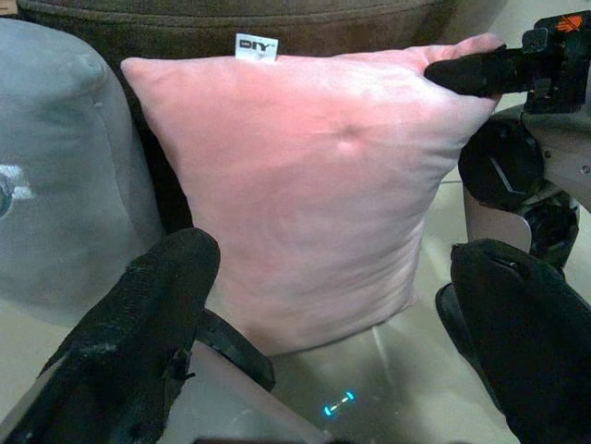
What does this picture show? It shows a pink cushion standing against a dark brown surface next to a rounded grey object, with black robot gripper fingers reaching in and another gripper at its top right corner.
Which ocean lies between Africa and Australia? The Indian Ocean lies between Africa and Australia.
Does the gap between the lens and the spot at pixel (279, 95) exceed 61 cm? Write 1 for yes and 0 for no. 0
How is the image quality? Somewhat soft and grainy, but clear enough
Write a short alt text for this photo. A robot's black grippers around a pink cushion on a pale, shiny floor.
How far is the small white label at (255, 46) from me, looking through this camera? About 27.8 cm.
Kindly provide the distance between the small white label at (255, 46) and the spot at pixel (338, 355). About 44.9 cm.
